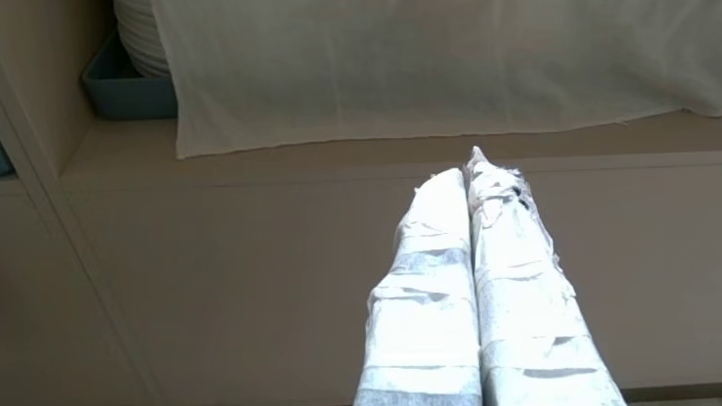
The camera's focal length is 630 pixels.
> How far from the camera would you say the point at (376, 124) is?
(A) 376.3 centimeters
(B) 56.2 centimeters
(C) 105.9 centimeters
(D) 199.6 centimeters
(B)
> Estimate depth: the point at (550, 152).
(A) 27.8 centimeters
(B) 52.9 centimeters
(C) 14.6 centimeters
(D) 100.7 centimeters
(B)
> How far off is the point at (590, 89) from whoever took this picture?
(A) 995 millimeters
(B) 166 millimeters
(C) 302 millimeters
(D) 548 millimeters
(D)
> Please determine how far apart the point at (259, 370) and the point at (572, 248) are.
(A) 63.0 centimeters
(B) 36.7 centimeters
(B)
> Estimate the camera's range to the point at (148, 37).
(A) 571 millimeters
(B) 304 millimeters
(A)
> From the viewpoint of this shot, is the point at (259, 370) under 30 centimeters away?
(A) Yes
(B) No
(B)
